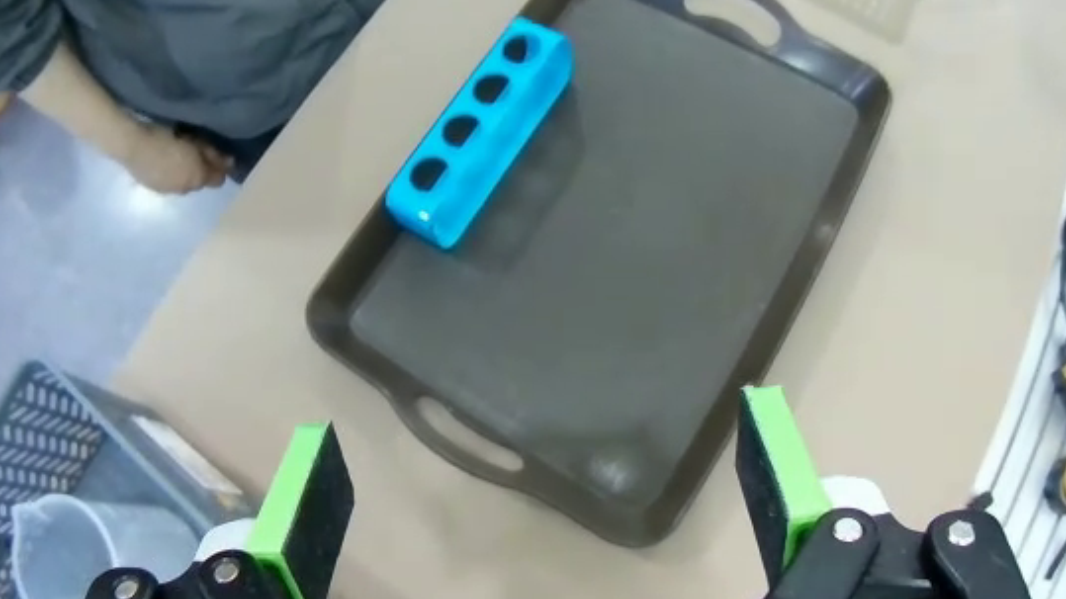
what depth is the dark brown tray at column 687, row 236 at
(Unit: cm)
48.5 centimeters.
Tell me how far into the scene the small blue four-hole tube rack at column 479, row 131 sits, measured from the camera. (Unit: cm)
47.8 centimeters.
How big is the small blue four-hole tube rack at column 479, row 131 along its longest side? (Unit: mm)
174 millimeters.
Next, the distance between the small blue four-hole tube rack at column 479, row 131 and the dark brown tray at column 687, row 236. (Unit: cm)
16.1 centimeters.
